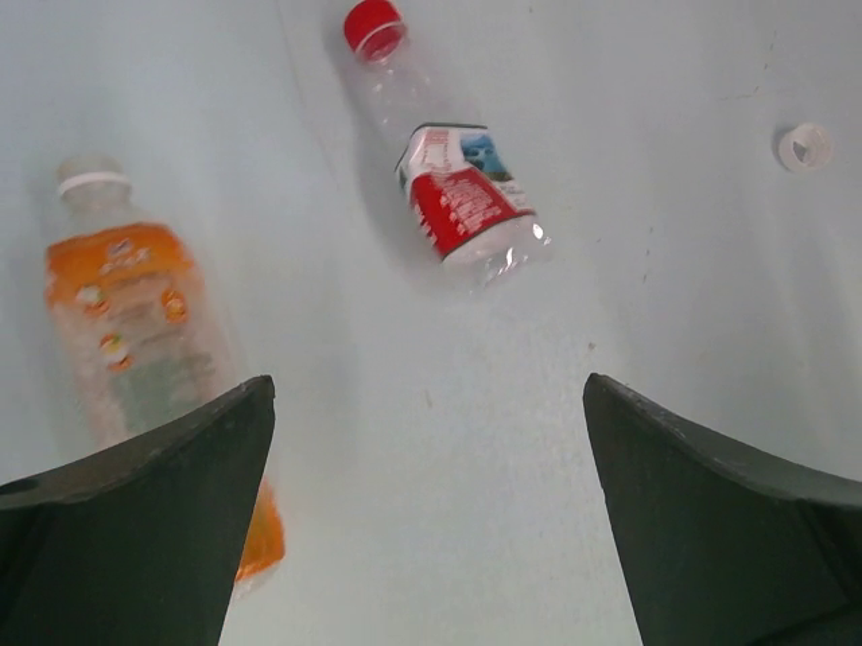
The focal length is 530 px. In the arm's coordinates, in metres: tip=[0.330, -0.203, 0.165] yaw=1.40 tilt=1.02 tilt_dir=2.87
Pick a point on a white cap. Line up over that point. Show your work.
White cap: pixel (85, 168)
Spot straight below the gripper: (392, 392)
Gap right in the picture ≈ -0.149 m
Gap up in the picture ≈ 0.106 m
Picture right, in the arm's axes = (cos(yaw), sin(yaw)) = (cos(1.40), sin(1.40)) = (0.170, 0.985)
Picture up, in the arm's axes = (-sin(yaw), cos(yaw)) = (-0.985, 0.170)
Move = gap right * picture right + gap up * picture up = -0.149 * (0.170, 0.985) + 0.106 * (-0.985, 0.170) = (-0.130, -0.129) m
Target = tip + move = (0.330, -0.203) + (-0.130, -0.129) = (0.200, -0.332) m
Distance to move = sqrt((-0.130)^2 + (-0.129)^2) = 0.183 m
Lined up before moving (within 0.02 m)? 0.183 >= 0.02, so no
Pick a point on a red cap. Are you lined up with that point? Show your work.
Red cap: pixel (375, 27)
Spot straight below the gripper: (392, 392)
Gap right in the picture ≈ -0.012 m
Gap up in the picture ≈ 0.193 m
Picture right, in the arm's axes = (cos(yaw), sin(yaw)) = (cos(1.40), sin(1.40)) = (0.170, 0.985)
Picture up, in the arm's axes = (-sin(yaw), cos(yaw)) = (-0.985, 0.170)
Move = gap right * picture right + gap up * picture up = -0.012 * (0.170, 0.985) + 0.193 * (-0.985, 0.170) = (-0.192, 0.021) m
Target = tip + move = (0.330, -0.203) + (-0.192, 0.021) = (0.138, -0.182) m
Distance to move = sqrt((-0.192)^2 + 0.021^2) = 0.193 m
Lined up (within 0.02 m)? 0.193 >= 0.02, so no
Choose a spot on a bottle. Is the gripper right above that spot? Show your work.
Bottle: pixel (136, 322)
Spot straight below the gripper: (392, 392)
Gap right in the picture ≈ -0.117 m
Gap up in the picture ≈ 0.032 m
Picture right, in the arm's axes = (cos(yaw), sin(yaw)) = (cos(1.40), sin(1.40)) = (0.170, 0.985)
Picture up, in the arm's axes = (-sin(yaw), cos(yaw)) = (-0.985, 0.170)
Move = gap right * picture right + gap up * picture up = -0.117 * (0.170, 0.985) + 0.032 * (-0.985, 0.170) = (-0.051, -0.110) m
Target = tip + move = (0.330, -0.203) + (-0.051, -0.110) = (0.279, -0.313) m
Distance to move = sqrt((-0.051)^2 + (-0.110)^2) = 0.121 m
Lined up (within 0.02 m)? 0.121 >= 0.02, so no
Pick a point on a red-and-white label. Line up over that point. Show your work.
Red-and-white label: pixel (453, 175)
Spot straight below the gripper: (392, 392)
Gap right in the picture ≈ 0.028 m
Gap up in the picture ≈ 0.109 m
Picture right, in the arm's axes = (cos(yaw), sin(yaw)) = (cos(1.40), sin(1.40)) = (0.170, 0.985)
Picture up, in the arm's axes = (-sin(yaw), cos(yaw)) = (-0.985, 0.170)
Move = gap right * picture right + gap up * picture up = 0.028 * (0.170, 0.985) + 0.109 * (-0.985, 0.170) = (-0.103, 0.046) m
Target = tip + move = (0.330, -0.203) + (-0.103, 0.046) = (0.227, -0.157) m
Distance to move = sqrt((-0.103)^2 + 0.046^2) = 0.113 m
Lined up before moving (within 0.02 m)? 0.113 >= 0.02, so no
